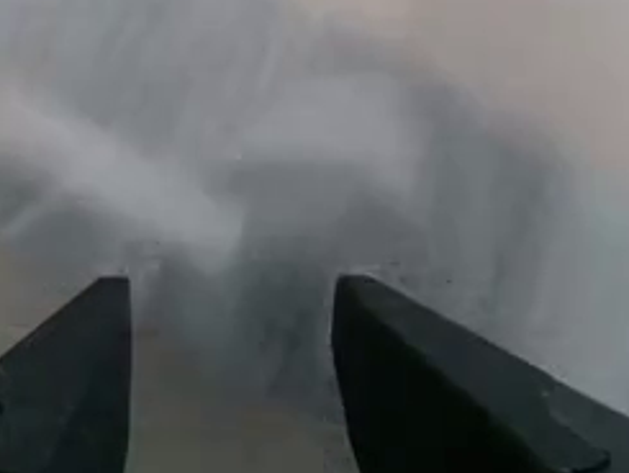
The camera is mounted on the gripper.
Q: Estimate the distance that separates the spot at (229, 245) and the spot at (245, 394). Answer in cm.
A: roughly 2.3 cm
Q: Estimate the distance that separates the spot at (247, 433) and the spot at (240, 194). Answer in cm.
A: roughly 3.7 cm
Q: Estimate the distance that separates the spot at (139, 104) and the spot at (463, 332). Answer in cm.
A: roughly 6.6 cm
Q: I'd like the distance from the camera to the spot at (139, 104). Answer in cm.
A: roughly 13.0 cm
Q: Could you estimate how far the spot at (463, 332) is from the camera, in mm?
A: roughly 92 mm
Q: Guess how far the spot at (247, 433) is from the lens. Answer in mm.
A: roughly 128 mm
